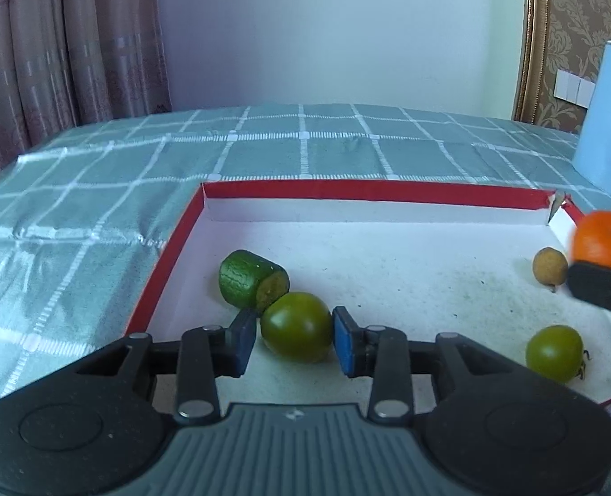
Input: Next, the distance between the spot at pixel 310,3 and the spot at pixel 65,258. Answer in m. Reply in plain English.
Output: The spot at pixel 65,258 lies at a distance from the spot at pixel 310,3 of about 1.019 metres.
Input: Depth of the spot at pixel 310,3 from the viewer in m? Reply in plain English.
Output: The picture puts the spot at pixel 310,3 at a depth of 0.844 metres.
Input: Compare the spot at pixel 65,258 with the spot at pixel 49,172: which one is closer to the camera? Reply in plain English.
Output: Looking at the spot at pixel 65,258 and the spot at pixel 49,172, what sits nearer the lens is the spot at pixel 65,258.
